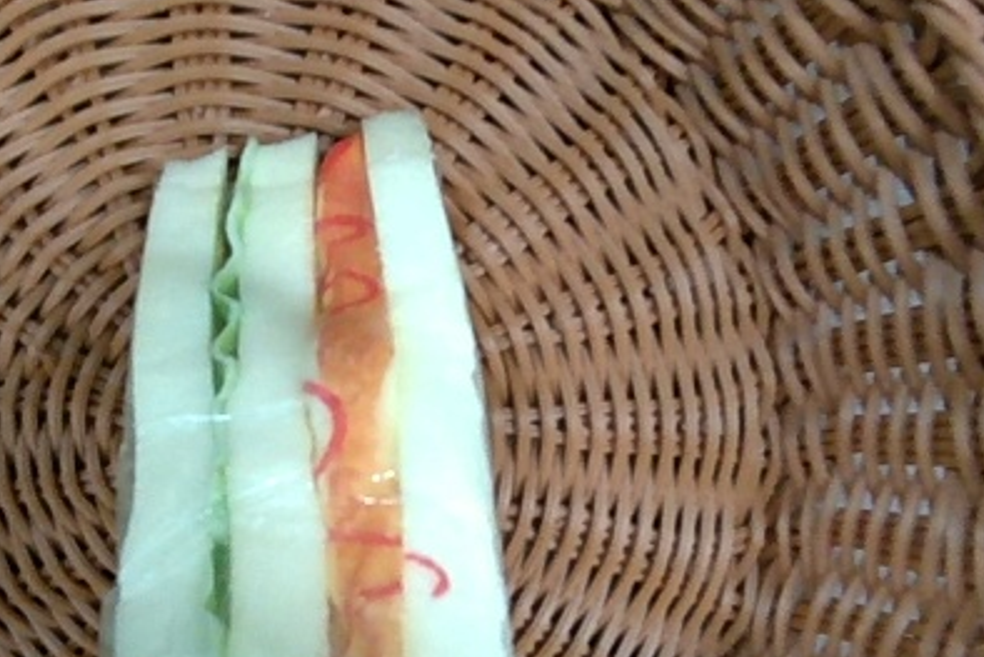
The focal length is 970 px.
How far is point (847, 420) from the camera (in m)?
0.18
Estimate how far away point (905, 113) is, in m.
0.16
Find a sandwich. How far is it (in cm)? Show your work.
Location: (308, 633)
Edges: (121, 558), (500, 558)
Size in pixels = 500 − 121 = 379 px
Real size ≈ 4.8 cm
Distance = focal length × real size ÷ size in pixels = 970 × 4.8 ÷ 379 = 12.3 cm
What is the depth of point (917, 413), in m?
0.17
